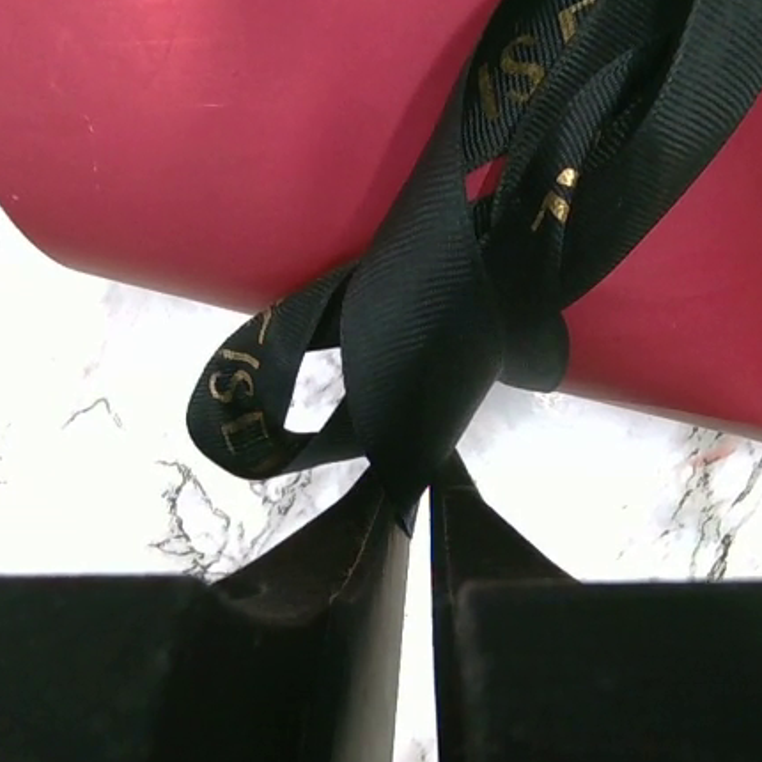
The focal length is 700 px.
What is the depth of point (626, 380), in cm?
13.5
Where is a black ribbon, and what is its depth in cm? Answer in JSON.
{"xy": [624, 57], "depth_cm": 9.2}
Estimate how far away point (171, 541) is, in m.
0.206
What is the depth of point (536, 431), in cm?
19.4
